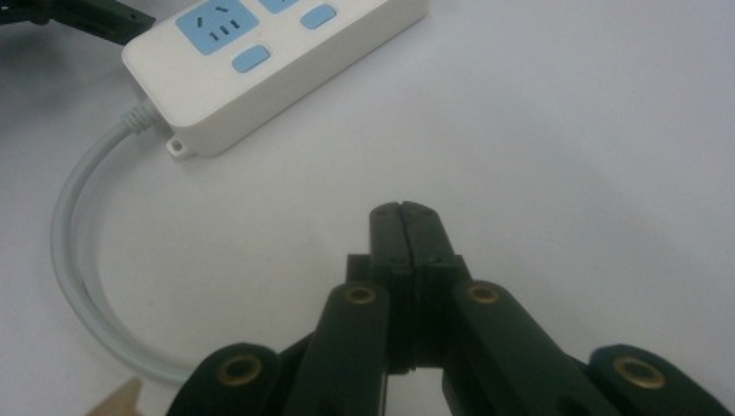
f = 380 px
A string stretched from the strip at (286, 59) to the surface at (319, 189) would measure 6.6 centimetres.
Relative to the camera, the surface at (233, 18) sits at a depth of 19.6 centimetres.
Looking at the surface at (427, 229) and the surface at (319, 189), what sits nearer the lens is the surface at (427, 229).
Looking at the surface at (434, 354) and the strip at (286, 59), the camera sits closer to the surface at (434, 354).
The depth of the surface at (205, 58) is 18.7 centimetres.
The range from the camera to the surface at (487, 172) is 18.9 centimetres.
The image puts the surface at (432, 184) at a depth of 18.8 centimetres.
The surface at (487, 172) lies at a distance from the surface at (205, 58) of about 15.3 centimetres.
